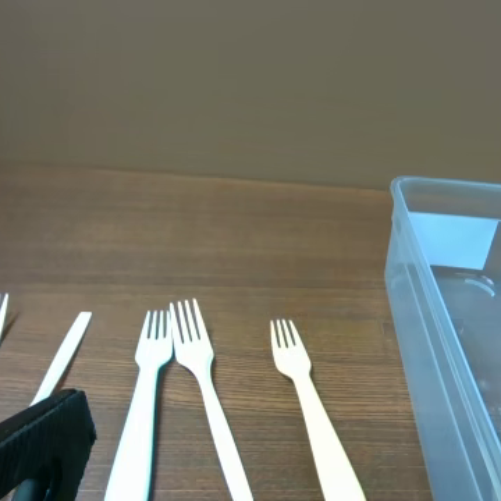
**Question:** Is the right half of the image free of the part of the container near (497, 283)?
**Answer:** no

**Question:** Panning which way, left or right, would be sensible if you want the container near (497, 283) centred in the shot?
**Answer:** right

